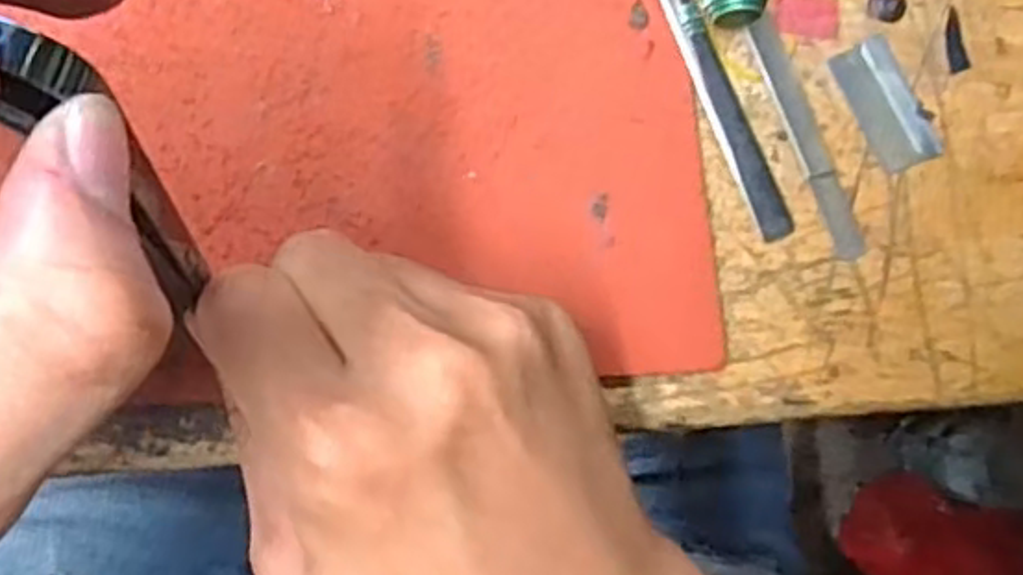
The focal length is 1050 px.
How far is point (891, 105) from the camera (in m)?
0.30
